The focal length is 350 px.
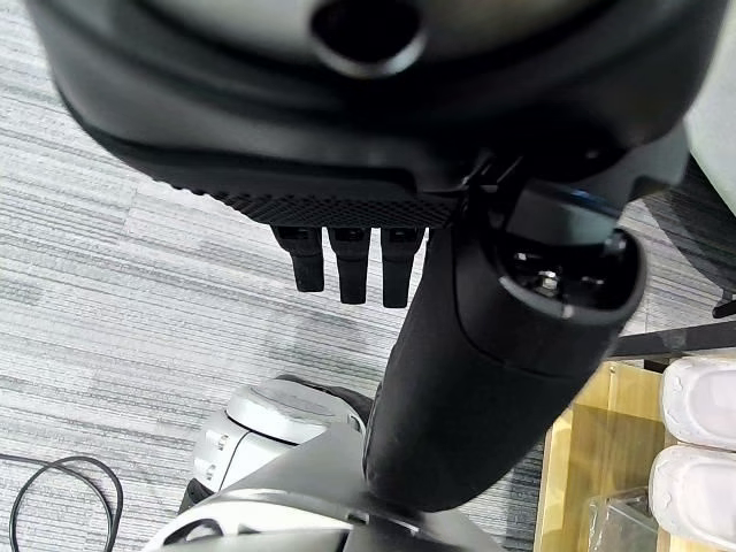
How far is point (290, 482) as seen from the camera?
0.10 meters

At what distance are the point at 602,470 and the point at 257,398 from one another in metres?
0.44

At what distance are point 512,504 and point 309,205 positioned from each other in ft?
1.99

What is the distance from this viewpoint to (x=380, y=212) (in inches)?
3.15

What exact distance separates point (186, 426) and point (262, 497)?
44.9 centimetres

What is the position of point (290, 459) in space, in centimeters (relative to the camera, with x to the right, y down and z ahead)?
(-3.7, 6.6, 13.5)

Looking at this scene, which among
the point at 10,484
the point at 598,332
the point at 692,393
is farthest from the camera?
the point at 10,484

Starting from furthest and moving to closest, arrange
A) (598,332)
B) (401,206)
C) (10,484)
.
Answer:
(10,484) → (401,206) → (598,332)

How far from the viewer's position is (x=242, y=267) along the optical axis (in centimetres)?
49.8

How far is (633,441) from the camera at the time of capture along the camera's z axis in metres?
0.47

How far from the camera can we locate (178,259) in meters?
0.48

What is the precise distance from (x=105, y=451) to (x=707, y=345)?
25.97 inches

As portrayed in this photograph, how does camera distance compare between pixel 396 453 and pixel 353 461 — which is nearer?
pixel 396 453

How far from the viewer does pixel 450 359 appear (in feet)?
0.20

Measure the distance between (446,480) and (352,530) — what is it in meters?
0.03

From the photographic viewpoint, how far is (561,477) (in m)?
0.45

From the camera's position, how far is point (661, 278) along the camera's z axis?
649 mm

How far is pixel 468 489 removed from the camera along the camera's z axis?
0.262 ft

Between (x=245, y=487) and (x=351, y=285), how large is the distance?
10.4cm

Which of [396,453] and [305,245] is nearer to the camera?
[396,453]

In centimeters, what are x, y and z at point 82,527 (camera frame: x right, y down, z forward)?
(-37.4, 29.2, 42.0)

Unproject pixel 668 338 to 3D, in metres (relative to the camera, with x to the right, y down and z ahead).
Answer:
(0.263, 0.046, 0.325)

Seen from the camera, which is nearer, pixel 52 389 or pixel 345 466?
pixel 345 466
